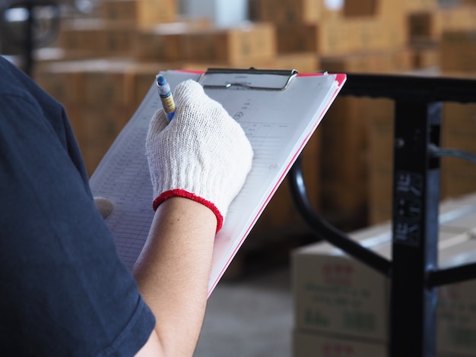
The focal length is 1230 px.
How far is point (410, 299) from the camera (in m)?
1.43
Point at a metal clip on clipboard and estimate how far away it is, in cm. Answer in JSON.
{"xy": [247, 79], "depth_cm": 129.1}
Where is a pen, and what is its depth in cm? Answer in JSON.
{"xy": [166, 96], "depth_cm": 114.5}
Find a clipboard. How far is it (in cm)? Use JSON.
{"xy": [261, 121], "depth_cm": 123.1}
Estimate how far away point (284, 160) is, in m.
1.17
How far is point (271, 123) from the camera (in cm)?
122.2
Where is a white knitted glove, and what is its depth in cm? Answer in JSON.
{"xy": [197, 153], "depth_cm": 112.0}
